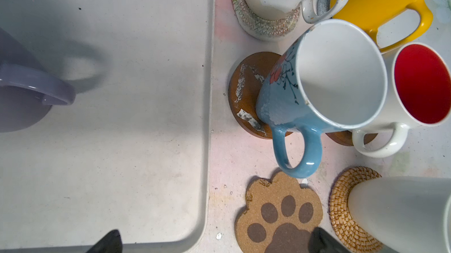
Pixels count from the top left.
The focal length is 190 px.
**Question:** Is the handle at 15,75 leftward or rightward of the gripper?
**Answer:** left

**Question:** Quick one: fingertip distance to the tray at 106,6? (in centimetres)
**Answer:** 26.1 centimetres

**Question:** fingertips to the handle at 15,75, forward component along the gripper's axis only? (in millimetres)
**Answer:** 79 millimetres

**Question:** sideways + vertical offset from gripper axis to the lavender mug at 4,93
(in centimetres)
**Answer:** left by 15.3 centimetres, up by 4.5 centimetres

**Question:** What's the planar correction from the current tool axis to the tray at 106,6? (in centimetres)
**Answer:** left by 12.6 centimetres, up by 10.4 centimetres

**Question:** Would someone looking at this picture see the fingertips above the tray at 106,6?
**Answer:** no

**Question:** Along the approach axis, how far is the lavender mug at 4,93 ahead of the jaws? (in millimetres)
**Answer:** 77 millimetres

